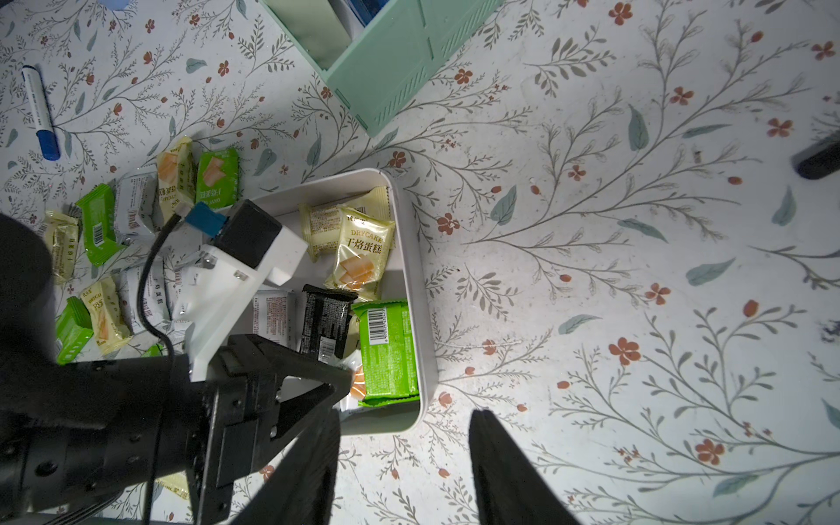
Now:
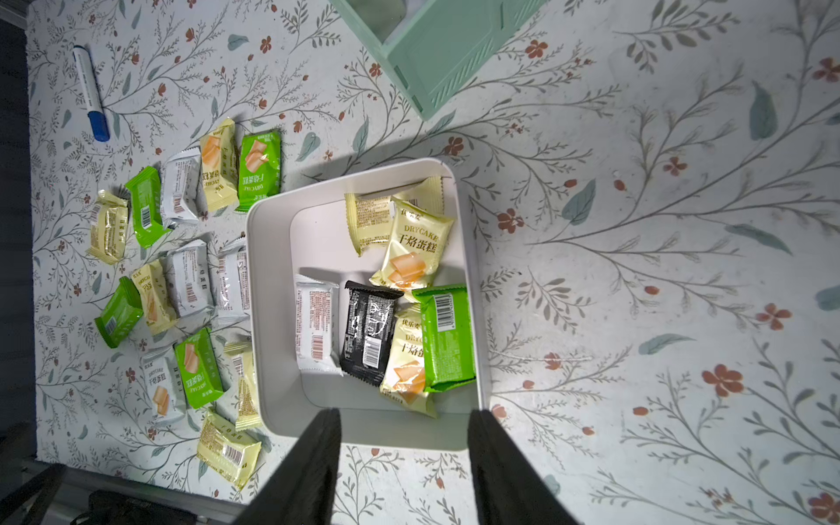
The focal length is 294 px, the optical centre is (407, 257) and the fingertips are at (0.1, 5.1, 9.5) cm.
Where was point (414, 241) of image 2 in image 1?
[361, 244]
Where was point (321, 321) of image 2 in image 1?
[278, 326]
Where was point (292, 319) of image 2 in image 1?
[250, 326]
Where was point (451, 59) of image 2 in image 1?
[389, 84]
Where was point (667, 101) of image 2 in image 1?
[568, 120]
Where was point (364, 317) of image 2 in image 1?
[320, 319]
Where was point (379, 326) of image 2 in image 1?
[334, 327]
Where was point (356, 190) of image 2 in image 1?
[309, 200]
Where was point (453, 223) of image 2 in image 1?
[395, 227]
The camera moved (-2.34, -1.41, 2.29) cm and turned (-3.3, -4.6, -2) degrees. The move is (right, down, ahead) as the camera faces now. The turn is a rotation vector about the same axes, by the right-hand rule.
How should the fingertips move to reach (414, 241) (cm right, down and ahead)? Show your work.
Match in image 1: (361, 244)
Lens distortion: small
Without the rotation = (361, 244) rotated by (3.3, 4.6, 2) degrees = (386, 226)
Parallax in x = 386 - 414 = -28 px
Pixels from centre = 386 - 407 = -21 px
Depth = (focal length * move right - pixels from centre * move ahead) / parallax = (294 * (-2.34) - (-21) * 2.29) / (-28) = (-687.96 - (-48.09)) / (-28) = -639.87 / (-28) = 22.9 cm
Right of the camera ≈ 0.6 cm
Down from the camera ≈ -1.1 cm
Offset = (right, down, depth) - fingertips = (0.6, -1.1, 22.9) - (0.1, 5.1, 9.5) = (0.5, -6.2, 13.4) cm
Between the fingers? no
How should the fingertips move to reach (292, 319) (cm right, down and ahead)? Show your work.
Match in image 1: (250, 326)
Lens distortion: small
Without the rotation = (250, 326) rotated by (3.3, 4.6, 2) degrees = (279, 301)
Parallax in y = 301 - 319 = -18 px
Pixels from centre = 301 - 257 = 44 px
Depth = (focal length * move down - pixels from centre * move ahead) / parallax = (294 * (-1.41) - 44 * 2.29) / (-18) = (-414.54 - 100.76) / (-18) = -515.3 / (-18) = 28.6 cm
Right of the camera ≈ -11.2 cm
Down from the camera ≈ 5.7 cm
Offset = (right, down, depth) - fingertips = (-11.2, 5.7, 28.6) - (0.1, 5.1, 9.5) = (-11.3, 0.6, 19.1) cm
Between the fingers? no
